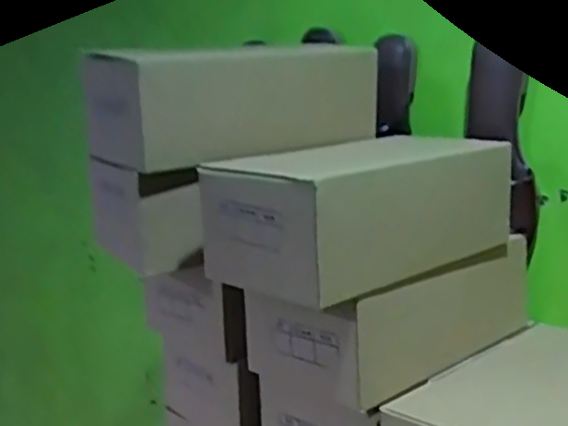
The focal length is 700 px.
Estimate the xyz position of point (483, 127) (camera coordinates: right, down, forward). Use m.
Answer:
(0.211, -0.090, 0.749)

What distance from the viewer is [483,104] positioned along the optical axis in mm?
748

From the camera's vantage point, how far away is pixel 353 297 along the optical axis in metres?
0.542

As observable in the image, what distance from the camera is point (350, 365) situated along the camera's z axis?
56.1cm

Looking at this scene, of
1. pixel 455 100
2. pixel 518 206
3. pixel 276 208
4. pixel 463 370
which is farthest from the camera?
pixel 455 100

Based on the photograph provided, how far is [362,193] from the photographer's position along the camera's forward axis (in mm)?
515

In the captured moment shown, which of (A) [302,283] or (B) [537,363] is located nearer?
(A) [302,283]

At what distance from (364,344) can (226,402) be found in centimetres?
22.7

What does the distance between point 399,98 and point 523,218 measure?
0.198 m

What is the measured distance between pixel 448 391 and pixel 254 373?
0.589 ft

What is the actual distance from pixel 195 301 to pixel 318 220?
0.236m

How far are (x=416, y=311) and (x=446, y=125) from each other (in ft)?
1.054

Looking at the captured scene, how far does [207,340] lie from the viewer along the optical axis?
0.714 meters

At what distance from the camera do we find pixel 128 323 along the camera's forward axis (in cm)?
138.6

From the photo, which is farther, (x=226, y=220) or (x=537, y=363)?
(x=537, y=363)

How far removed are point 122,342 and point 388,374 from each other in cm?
96.4

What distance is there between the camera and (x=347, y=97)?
28.65 inches

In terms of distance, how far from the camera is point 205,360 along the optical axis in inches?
28.25

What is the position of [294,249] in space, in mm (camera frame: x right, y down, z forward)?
(8, 27, 522)

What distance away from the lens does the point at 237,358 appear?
2.223 feet

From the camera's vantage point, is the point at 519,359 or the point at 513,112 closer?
the point at 519,359

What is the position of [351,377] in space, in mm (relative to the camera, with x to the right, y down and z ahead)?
(54, 131, 564)

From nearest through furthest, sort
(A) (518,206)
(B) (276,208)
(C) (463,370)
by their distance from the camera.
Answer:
(B) (276,208)
(C) (463,370)
(A) (518,206)
